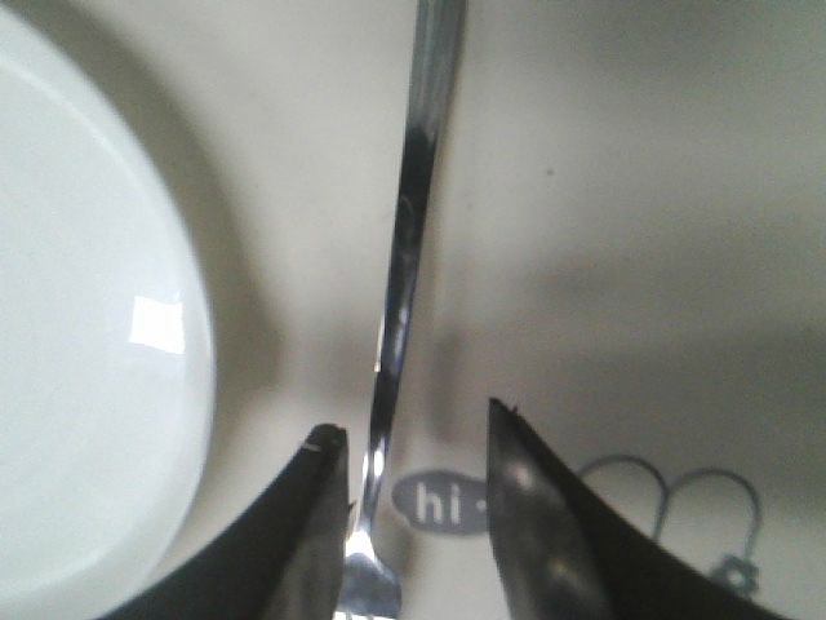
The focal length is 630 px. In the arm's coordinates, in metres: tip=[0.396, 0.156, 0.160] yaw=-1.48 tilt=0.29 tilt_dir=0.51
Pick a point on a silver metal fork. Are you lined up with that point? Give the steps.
Silver metal fork: pixel (371, 593)
Going straight down, the gripper lands at: (443, 408)
Gap right in the picture ≈ -0.019 m
Gap up in the picture ≈ -0.045 m
Picture right, in the arm's axes = (cos(yaw), sin(yaw)) = (cos(-1.48), sin(-1.48)) = (0.091, -0.996)
Picture up, in the arm's axes = (-sin(yaw), cos(yaw)) = (0.996, 0.091)
Move = gap right * picture right + gap up * picture up = -0.019 * (0.091, -0.996) + (-0.045) * (0.996, 0.091) = (-0.047, 0.015) m
Target = tip + move = (0.396, 0.156) + (-0.047, 0.015) = (0.349, 0.171) m
Length of the move = sqrt((-0.047)^2 + 0.015^2) = 0.049 m
Lined up (within 0.02 m)? 0.049 >= 0.02, so no
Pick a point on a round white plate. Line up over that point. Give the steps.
Round white plate: pixel (107, 341)
Going straight down, the gripper lands at: (443, 408)
Gap right in the picture ≈ -0.082 m
Gap up in the picture ≈ 0.018 m
Picture right, in the arm's axes = (cos(yaw), sin(yaw)) = (cos(-1.48), sin(-1.48)) = (0.091, -0.996)
Picture up, in the arm's axes = (-sin(yaw), cos(yaw)) = (0.996, 0.091)
Move = gap right * picture right + gap up * picture up = -0.082 * (0.091, -0.996) + 0.018 * (0.996, 0.091) = (0.010, 0.083) m
Target = tip + move = (0.396, 0.156) + (0.010, 0.083) = (0.406, 0.239) m
Length of the move = sqrt(0.010^2 + 0.083^2) = 0.084 m
Lined up already (within 0.02 m)? 0.084 >= 0.02, so no
